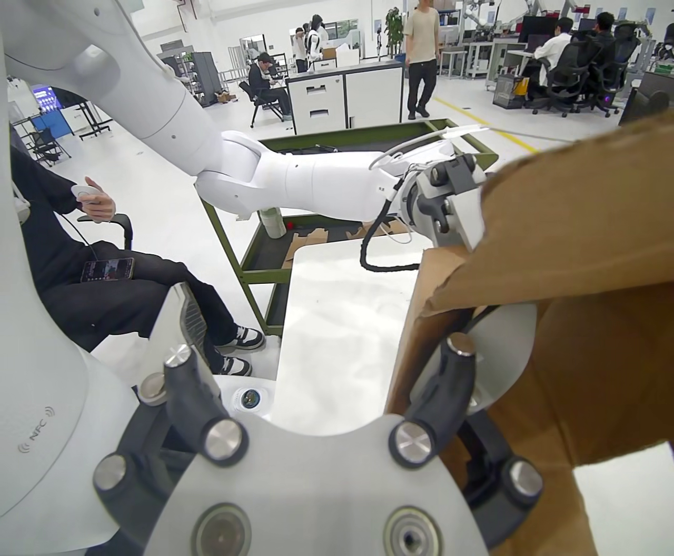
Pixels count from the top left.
What is the distance between the camera and the spot at pixel (285, 270), in centimeters? Format: JSON -> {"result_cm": 80.0}
In this picture, how far from the camera is the spot at pixel (314, 127), in centimeters? Format: JSON -> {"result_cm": 156.0}
depth from camera for the spot at pixel (76, 328)
Give it in centimeters. Format: JSON -> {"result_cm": 66.4}
depth of the spot at pixel (335, 398)
Give it in centimeters. Format: JSON -> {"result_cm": 39.7}
Compute the norm of the vector from the spot at pixel (347, 172) to the spot at pixel (285, 270). Give it in centimeters. Format: JSON -> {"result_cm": 52.4}
